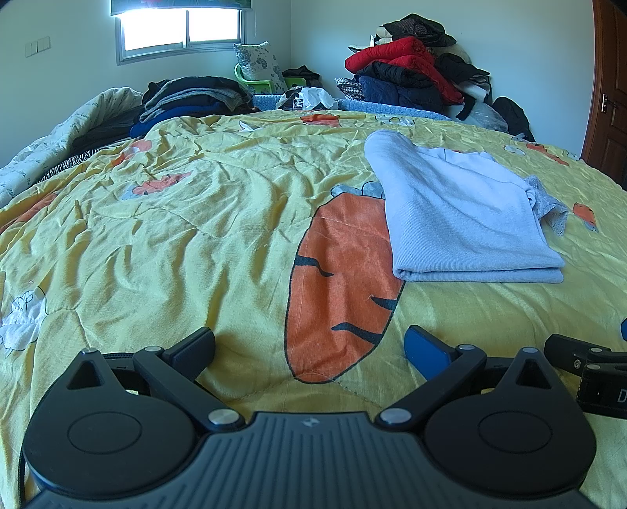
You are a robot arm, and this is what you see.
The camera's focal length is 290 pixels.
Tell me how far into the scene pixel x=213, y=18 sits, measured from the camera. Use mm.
Roughly 1647 millimeters.

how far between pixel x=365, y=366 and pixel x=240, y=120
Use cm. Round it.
Roughly 57 centimeters.

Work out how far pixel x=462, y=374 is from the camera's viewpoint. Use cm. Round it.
Roughly 7 centimeters.

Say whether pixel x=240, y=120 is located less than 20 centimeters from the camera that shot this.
Nope.

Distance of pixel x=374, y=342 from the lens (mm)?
Roughly 146 millimeters.

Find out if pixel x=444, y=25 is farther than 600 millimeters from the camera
Yep.

